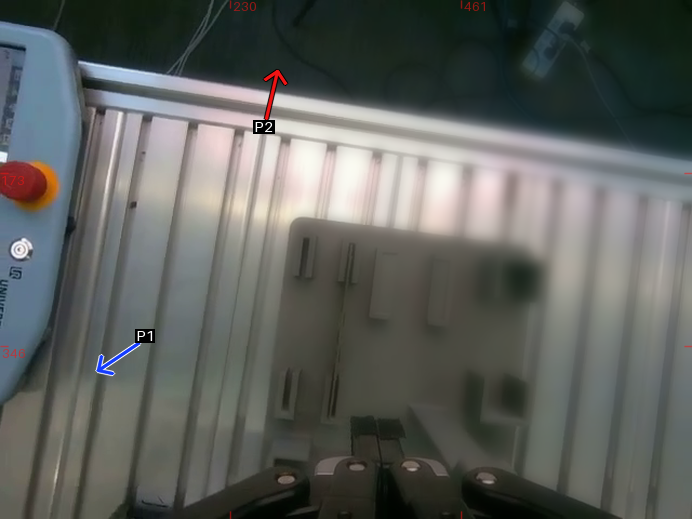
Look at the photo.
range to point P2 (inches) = 47.1
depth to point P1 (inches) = 13.9
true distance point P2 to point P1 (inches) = 41.5
